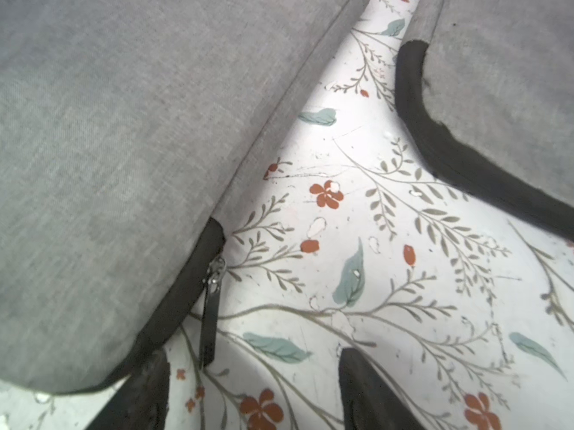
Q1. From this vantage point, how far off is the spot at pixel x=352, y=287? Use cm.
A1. The camera is separated from the spot at pixel x=352, y=287 by 13.9 centimeters.

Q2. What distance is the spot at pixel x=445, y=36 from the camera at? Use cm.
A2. The spot at pixel x=445, y=36 is at a depth of 17.6 centimeters.

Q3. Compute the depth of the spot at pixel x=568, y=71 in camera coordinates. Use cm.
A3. The camera sees the spot at pixel x=568, y=71 at a depth of 17.4 centimeters.

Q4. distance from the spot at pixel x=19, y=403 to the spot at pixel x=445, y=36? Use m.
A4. The 3D distance between the spot at pixel x=19, y=403 and the spot at pixel x=445, y=36 comes to 0.262 meters.

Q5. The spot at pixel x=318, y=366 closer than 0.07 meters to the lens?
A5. no

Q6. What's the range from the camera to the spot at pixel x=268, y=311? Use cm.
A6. Relative to the camera, the spot at pixel x=268, y=311 sits at a depth of 12.7 centimeters.

